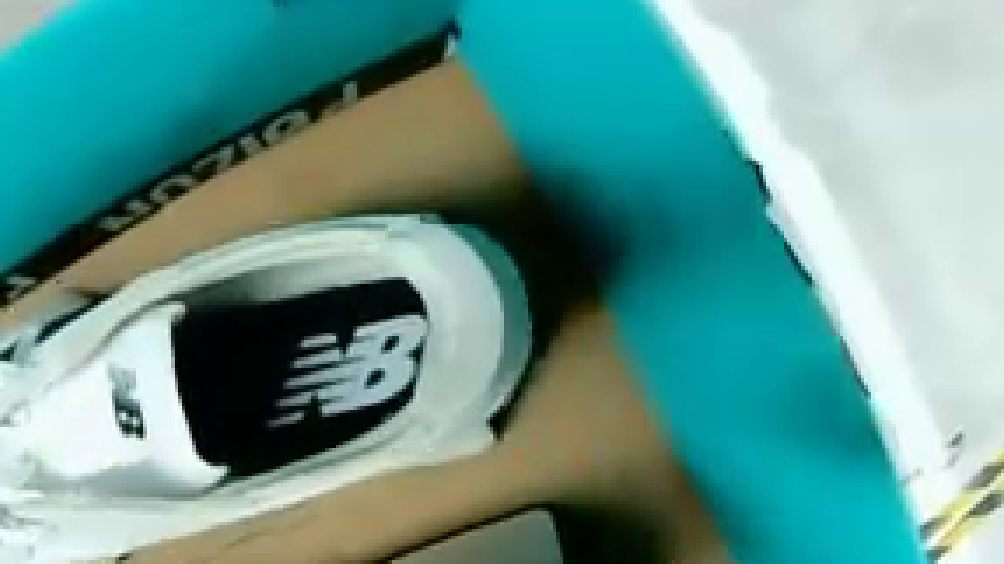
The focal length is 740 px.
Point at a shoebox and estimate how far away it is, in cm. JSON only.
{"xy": [257, 82], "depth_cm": 23.0}
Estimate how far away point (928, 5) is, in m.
1.05
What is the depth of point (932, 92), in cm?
104.4
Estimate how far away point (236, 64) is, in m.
0.21
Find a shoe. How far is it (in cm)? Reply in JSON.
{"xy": [148, 390], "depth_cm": 18.4}
